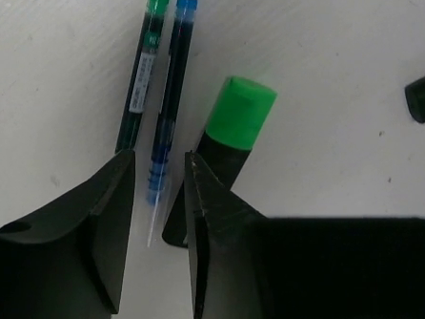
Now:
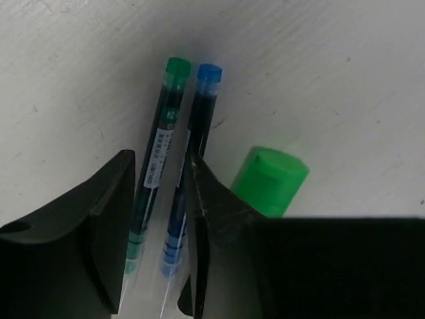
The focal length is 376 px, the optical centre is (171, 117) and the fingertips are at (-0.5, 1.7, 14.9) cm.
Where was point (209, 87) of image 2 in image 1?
[186, 16]
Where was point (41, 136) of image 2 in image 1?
[36, 64]
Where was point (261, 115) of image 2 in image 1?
[234, 45]
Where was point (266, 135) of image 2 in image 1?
[238, 64]
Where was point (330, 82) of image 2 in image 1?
[293, 15]
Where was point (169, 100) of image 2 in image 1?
[151, 26]
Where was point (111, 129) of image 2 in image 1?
[99, 58]
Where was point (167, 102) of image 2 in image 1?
[149, 28]
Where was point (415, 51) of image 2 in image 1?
out of view
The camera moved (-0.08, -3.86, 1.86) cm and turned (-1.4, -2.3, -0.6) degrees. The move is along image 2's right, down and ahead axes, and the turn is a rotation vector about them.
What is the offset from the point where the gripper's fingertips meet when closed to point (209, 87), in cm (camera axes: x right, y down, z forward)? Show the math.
In image 1: (186, 16)
Lens distortion: small
Without the rotation = (186, 16) rotated by (1.4, 2.3, 0.6) degrees = (202, 6)
Shift in y = 6 - 87 = -81 px
Pixels from centre = 6 - 117 = -111 px
Depth = (focal length × move down - pixels from centre × move ahead) / shift = (376 × (-3.86) - (-111) × 1.86) / (-81) = (-1451.36 - (-206.46)) / (-81) = -1244.9 / (-81) = 15.4 cm
Right of the camera = (x - centre x) × depth / focal length = (209 - 171) × 15.4 / 376 = 1.6 cm
Down from the camera = (y - centre y) × depth / focal length = (87 - 117) × 15.4 / 376 = -1.2 cm
Offset = (right, down, depth) - fingertips = (1.6, -1.2, 15.4) - (-0.5, 1.7, 14.9) = (2.1, -2.9, 0.5) cm
Between the fingers? no
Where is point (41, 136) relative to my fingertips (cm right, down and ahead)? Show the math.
In image 1: (36, 64)
Lens distortion: small
Without the rotation = (36, 64) rotated by (1.4, 2.3, 0.6) degrees = (53, 54)
Shift in y = 54 - 136 = -82 px
Pixels from centre = 54 - 117 = -63 px
Depth = (focal length × move down - pixels from centre × move ahead) / shift = (376 × (-3.86) - (-63) × 1.86) / (-82) = (-1451.36 - (-117.18)) / (-82) = -1334.18 / (-82) = 16.3 cm
Right of the camera = (x - centre x) × depth / focal length = (41 - 171) × 16.3 / 376 = -5.6 cm
Down from the camera = (y - centre y) × depth / focal length = (136 - 117) × 16.3 / 376 = 0.8 cm
Offset = (right, down, depth) - fingertips = (-5.6, 0.8, 16.3) - (-0.5, 1.7, 14.9) = (-5.1, -0.9, 1.4) cm
Between the fingers? no
